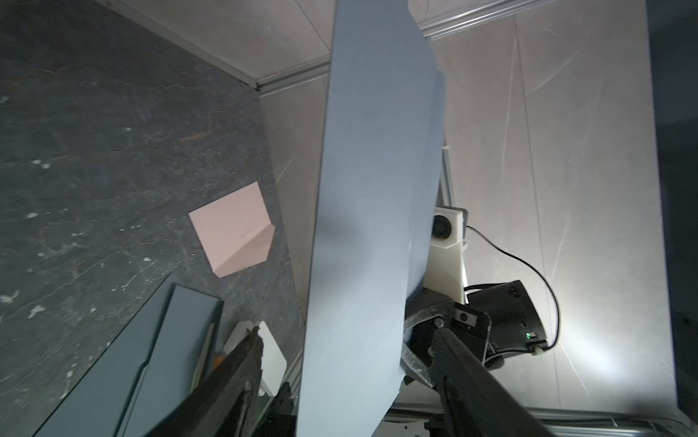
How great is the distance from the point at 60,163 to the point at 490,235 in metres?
0.821

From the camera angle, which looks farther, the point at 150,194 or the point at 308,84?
the point at 308,84

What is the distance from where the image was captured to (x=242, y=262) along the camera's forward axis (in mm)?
532

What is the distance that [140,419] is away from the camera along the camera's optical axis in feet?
1.021

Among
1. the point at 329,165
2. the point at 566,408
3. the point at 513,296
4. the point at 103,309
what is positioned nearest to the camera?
the point at 329,165

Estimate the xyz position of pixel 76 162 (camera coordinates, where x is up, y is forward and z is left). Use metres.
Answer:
(0.051, 0.290, 0.323)

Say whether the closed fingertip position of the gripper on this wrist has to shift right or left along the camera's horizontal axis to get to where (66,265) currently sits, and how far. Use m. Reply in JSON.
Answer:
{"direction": "left", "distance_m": 0.311}

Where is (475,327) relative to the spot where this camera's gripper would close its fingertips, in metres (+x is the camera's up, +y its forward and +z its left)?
(-0.040, 0.103, -0.103)

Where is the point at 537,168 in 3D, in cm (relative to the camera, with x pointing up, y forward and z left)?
(9.6, 61.8, -48.1)

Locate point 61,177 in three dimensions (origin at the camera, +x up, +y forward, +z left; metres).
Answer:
(0.032, 0.275, 0.324)

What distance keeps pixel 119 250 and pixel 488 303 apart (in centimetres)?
45.0

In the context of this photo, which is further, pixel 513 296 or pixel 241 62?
pixel 241 62

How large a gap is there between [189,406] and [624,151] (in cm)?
87.1

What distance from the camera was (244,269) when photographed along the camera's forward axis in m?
0.537

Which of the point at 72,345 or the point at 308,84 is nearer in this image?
the point at 72,345

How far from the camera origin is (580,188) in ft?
1.967

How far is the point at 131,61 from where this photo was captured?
1.211 feet

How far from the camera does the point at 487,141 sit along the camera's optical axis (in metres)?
0.638

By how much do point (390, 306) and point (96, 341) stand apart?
14.19 inches

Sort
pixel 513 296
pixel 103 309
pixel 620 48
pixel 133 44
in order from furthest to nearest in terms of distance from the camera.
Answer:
1. pixel 620 48
2. pixel 133 44
3. pixel 103 309
4. pixel 513 296

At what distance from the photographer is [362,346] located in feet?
0.398

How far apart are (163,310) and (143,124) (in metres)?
0.264

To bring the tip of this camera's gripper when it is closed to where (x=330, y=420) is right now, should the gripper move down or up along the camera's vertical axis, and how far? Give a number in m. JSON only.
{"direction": "down", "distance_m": 0.038}

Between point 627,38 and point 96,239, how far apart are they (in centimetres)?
104.1

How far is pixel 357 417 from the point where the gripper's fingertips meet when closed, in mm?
61

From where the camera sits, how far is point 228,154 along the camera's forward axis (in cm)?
54.2

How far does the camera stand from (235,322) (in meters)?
0.490
